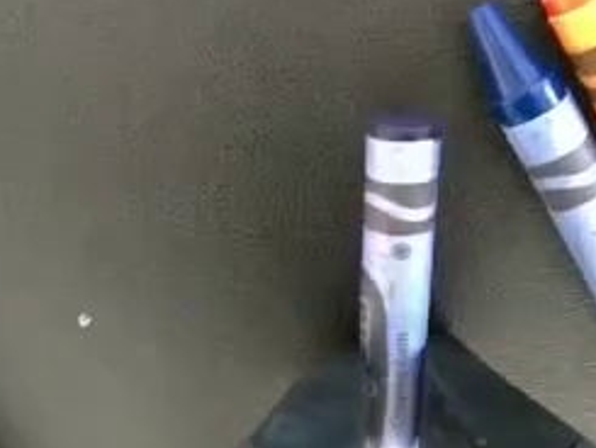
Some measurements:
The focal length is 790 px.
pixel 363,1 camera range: 95 mm.
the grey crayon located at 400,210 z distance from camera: 94 mm.
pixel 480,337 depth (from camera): 111 mm.
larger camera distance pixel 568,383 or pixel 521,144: Pixel 568,383.
